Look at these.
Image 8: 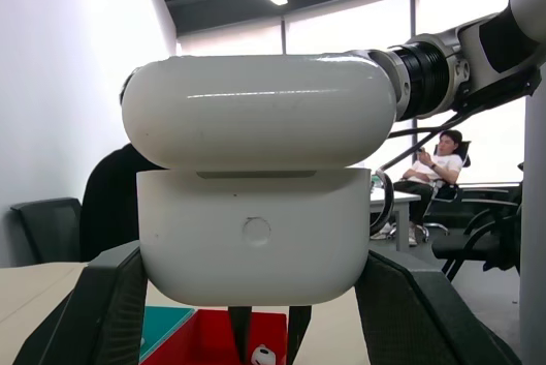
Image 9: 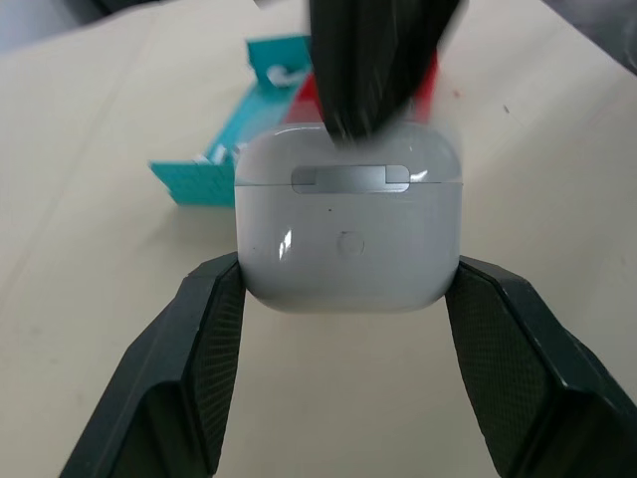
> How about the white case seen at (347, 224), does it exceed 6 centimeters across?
no
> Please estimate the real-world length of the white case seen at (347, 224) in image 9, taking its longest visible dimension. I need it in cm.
about 5.2 centimeters
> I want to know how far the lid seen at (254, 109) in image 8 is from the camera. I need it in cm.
about 7.0 centimeters
